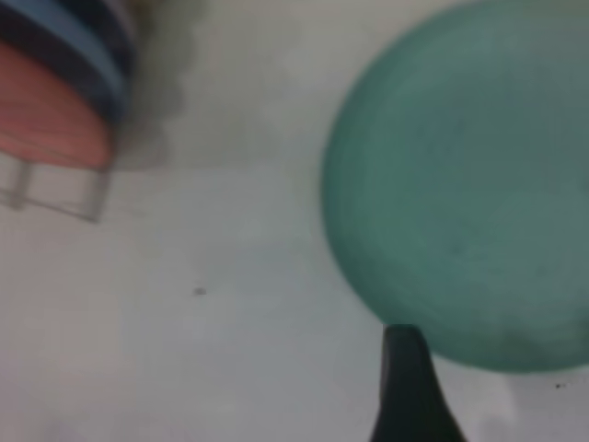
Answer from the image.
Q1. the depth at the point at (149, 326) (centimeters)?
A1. Measured from the camera, the point at (149, 326) is 35.9cm away.

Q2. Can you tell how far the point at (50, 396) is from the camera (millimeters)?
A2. Seen from the camera, the point at (50, 396) lies at a depth of 379mm.

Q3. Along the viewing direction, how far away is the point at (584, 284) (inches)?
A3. From the lens, the point at (584, 284) is about 10.3in away.

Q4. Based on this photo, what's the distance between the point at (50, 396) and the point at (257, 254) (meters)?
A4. The vector from the point at (50, 396) to the point at (257, 254) has a length of 0.175m.

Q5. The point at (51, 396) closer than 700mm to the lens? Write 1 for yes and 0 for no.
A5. 1

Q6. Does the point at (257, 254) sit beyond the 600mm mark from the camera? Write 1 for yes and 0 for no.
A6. 0

